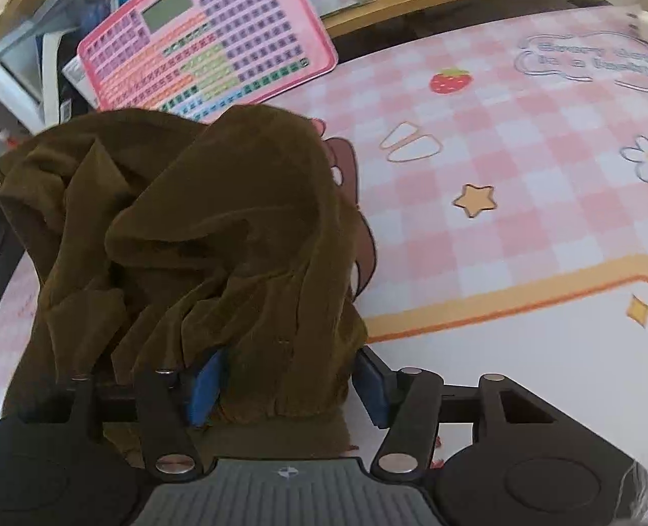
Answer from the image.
In this image, which is closer: the point at (22, 251) or the point at (536, 30)?
1. the point at (536, 30) 2. the point at (22, 251)
1
what is distance of the point at (6, 362) to the camera
1. 36.2 centimetres 2. 24.4 centimetres
1
which is nearer, the point at (516, 9) or the point at (427, 435)
1. the point at (427, 435) 2. the point at (516, 9)
1
